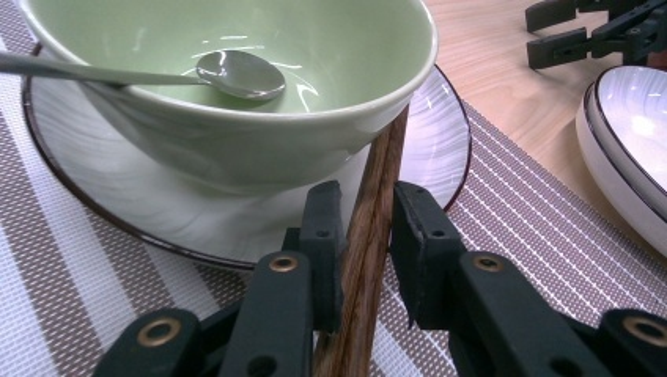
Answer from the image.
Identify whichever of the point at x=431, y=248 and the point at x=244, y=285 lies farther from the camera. The point at x=244, y=285.
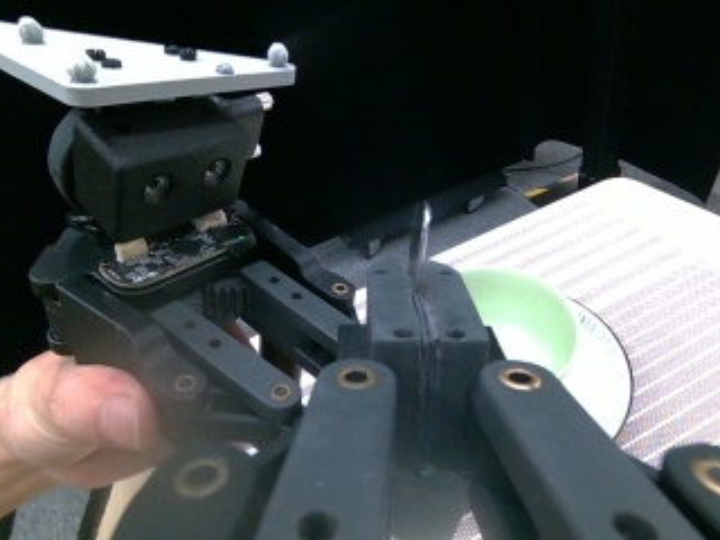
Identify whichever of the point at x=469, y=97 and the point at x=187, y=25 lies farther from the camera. The point at x=469, y=97.
